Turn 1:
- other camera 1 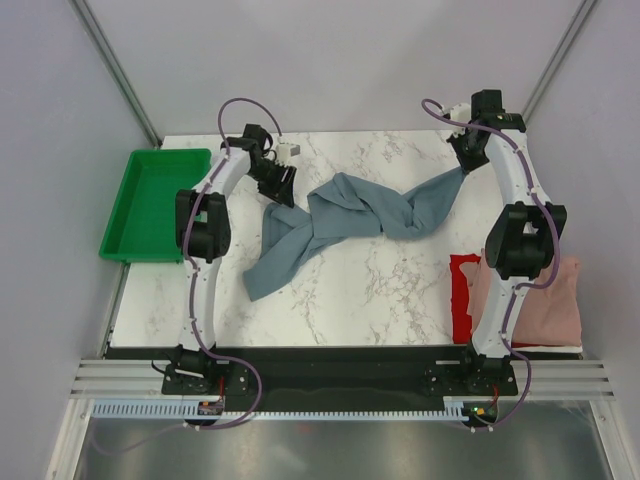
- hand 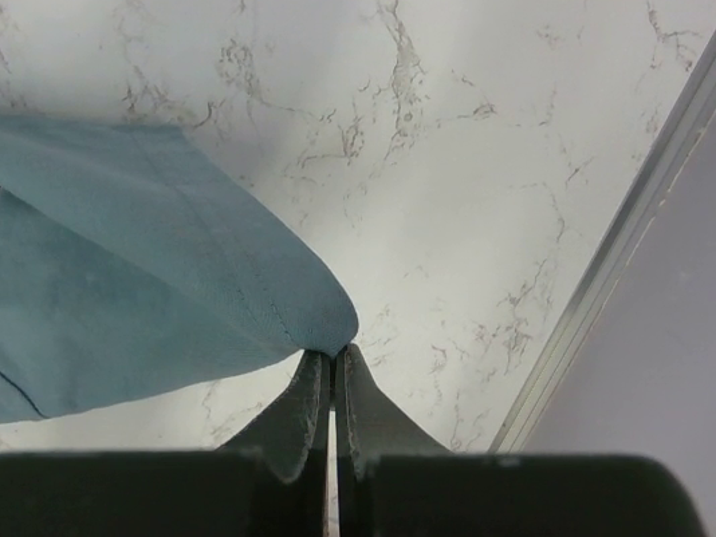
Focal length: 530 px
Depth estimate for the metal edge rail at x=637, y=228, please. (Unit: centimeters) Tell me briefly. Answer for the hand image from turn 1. Roughly 36.3 cm.
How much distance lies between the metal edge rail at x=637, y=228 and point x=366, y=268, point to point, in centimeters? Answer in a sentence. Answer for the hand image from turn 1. The distance is about 19.8 cm.
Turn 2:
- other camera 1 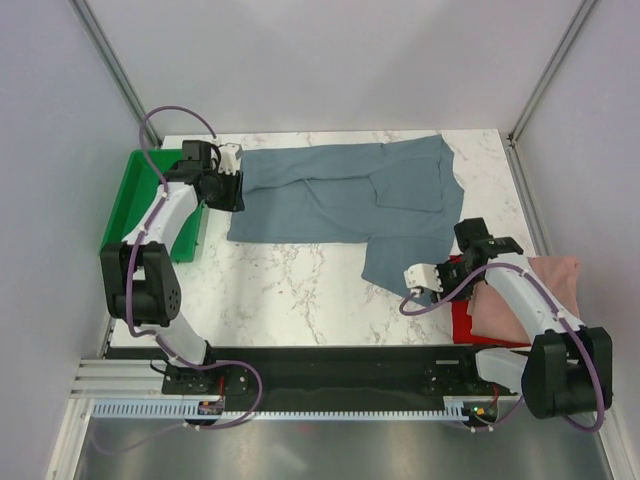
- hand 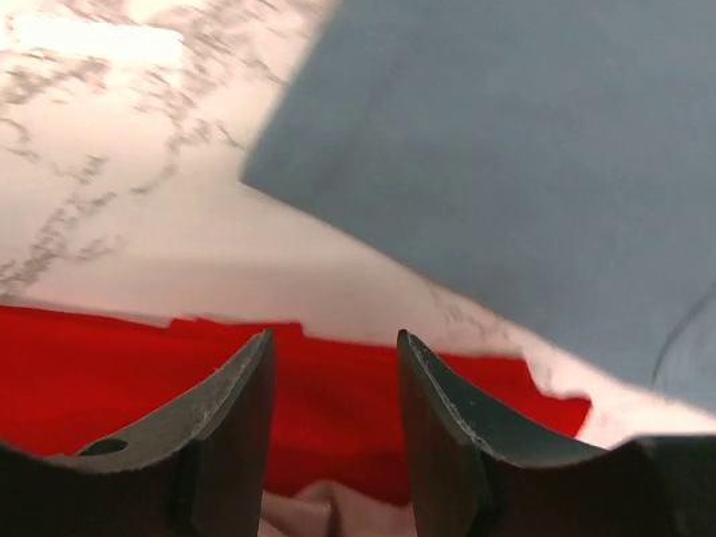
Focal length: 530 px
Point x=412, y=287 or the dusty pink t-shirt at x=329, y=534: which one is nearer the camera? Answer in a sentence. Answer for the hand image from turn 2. I'd say the dusty pink t-shirt at x=329, y=534.
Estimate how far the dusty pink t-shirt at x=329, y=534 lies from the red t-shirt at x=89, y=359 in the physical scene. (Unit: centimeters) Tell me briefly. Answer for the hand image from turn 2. approx 9.8 cm
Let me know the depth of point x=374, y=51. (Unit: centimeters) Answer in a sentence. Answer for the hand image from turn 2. That's 16.1 cm.
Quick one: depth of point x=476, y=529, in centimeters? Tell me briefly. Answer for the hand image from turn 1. 3.1 cm from the camera.
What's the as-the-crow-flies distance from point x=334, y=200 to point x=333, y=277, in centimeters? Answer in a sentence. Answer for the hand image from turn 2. It comes to 3.1 cm.
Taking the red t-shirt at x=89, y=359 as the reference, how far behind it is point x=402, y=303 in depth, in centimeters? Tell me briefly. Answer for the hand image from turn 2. Just about 3.7 cm.
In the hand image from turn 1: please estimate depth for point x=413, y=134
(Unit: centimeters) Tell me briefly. Estimated at 28.0 cm.
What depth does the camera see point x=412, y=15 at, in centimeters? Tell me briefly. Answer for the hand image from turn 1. Looks like 25.9 cm.
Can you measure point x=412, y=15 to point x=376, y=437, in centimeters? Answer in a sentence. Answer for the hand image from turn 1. It's about 23.4 cm.
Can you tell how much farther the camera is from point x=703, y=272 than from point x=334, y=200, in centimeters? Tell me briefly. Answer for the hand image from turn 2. Approximately 4.5 cm.
